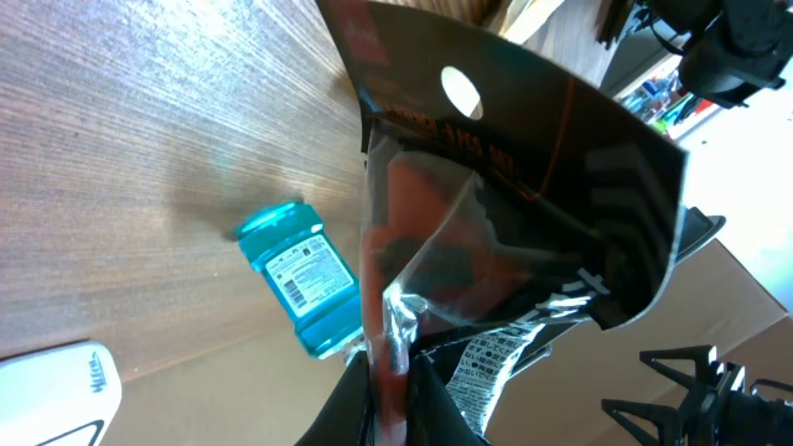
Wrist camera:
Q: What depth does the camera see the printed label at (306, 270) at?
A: Approximately 35.6 centimeters.
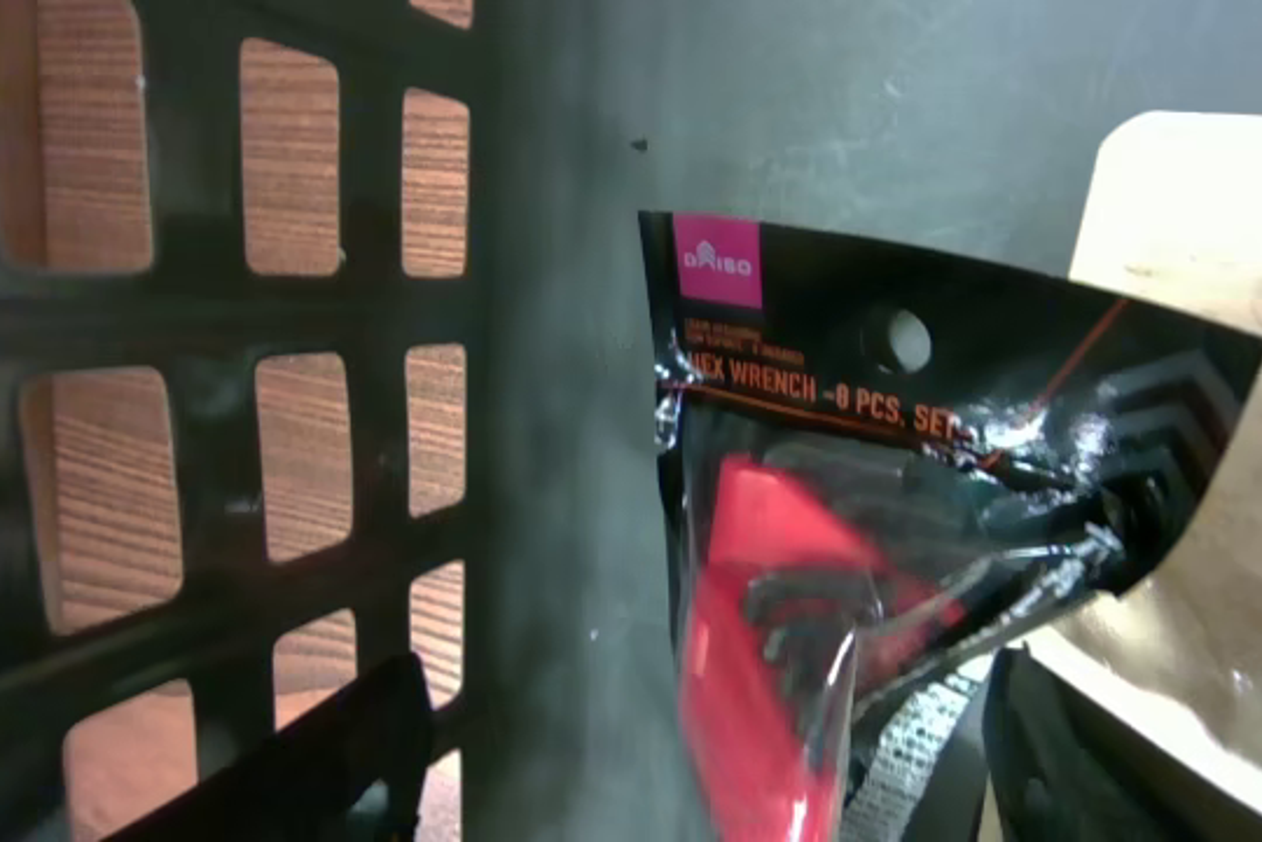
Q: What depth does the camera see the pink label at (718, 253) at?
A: Approximately 10.6 centimeters.
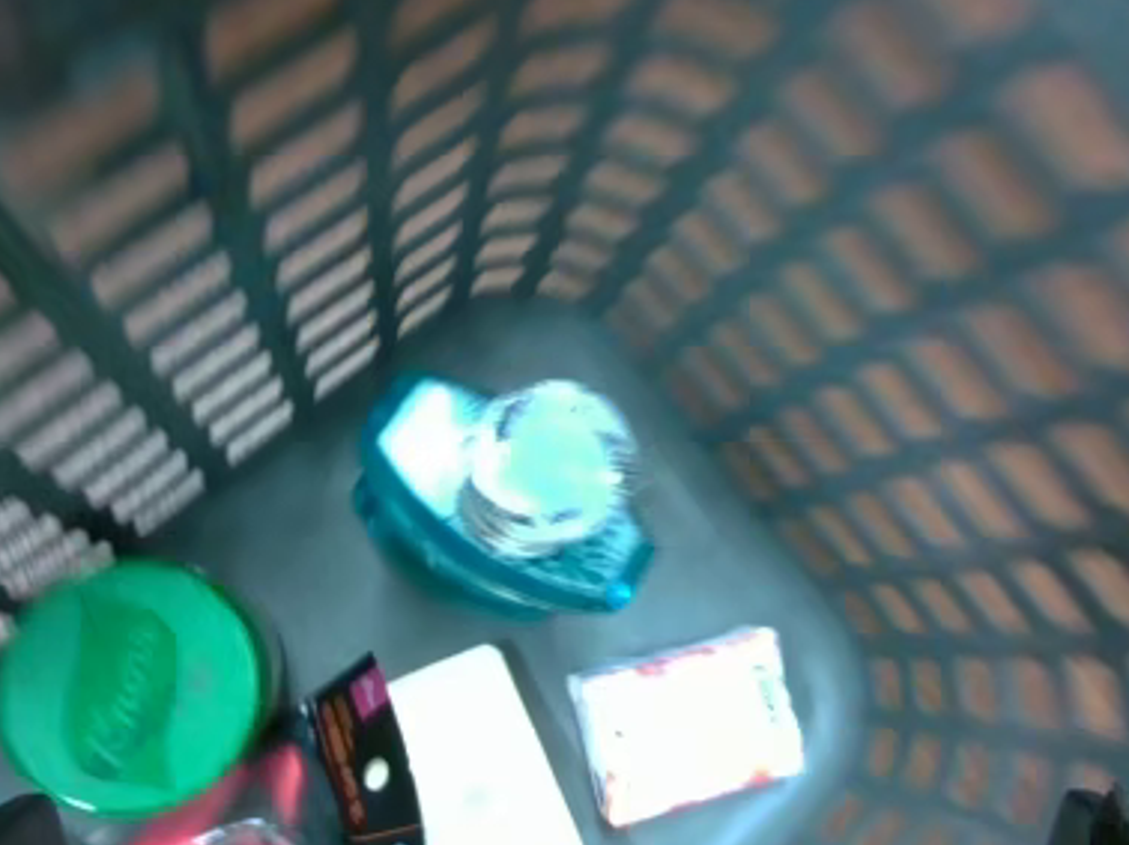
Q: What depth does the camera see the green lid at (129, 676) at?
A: Approximately 25.0 centimeters.
